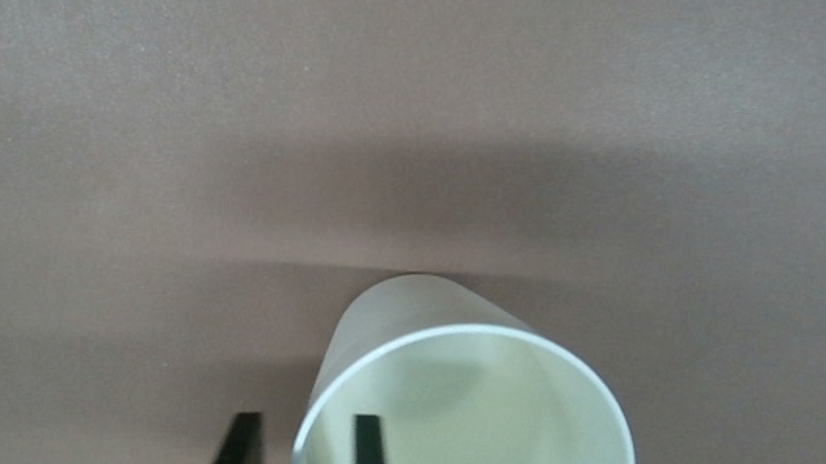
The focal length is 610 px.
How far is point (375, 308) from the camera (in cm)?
17.4
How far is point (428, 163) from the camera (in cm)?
20.2
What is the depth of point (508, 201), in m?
0.205
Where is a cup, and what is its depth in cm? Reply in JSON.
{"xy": [489, 408], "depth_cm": 20.8}
